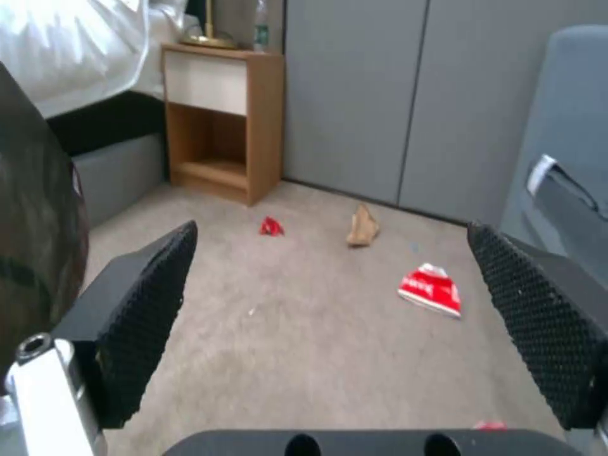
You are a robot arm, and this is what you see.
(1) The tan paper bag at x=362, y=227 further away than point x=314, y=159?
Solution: no
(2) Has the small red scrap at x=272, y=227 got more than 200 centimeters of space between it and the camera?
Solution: no
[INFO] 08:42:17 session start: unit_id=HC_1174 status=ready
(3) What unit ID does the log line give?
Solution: HC_1174
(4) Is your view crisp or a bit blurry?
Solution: A bit blurry
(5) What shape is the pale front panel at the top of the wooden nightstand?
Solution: Rectangular
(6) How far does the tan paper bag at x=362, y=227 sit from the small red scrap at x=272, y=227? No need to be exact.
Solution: 34 centimeters
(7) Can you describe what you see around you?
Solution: I'm looking across a beige carpeted floor with a few red and tan crumpled pieces of litter on it. At the back there is a wooden nightstand holding a lamp base and a clear bottle, beside grey panels and a bed with white bedding. My dark gripper fingers reach in from both sides of the view.
